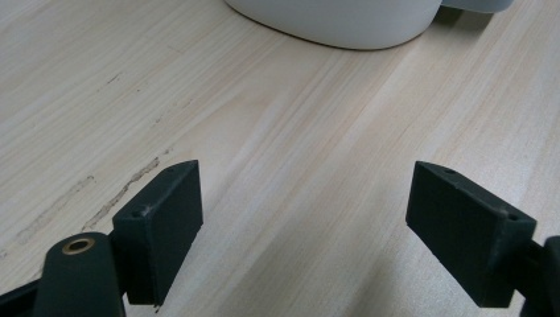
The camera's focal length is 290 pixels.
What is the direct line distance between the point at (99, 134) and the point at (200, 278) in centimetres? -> Around 11.2 cm
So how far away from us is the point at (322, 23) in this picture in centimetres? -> Around 17.4 cm
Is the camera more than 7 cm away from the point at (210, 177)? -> Yes
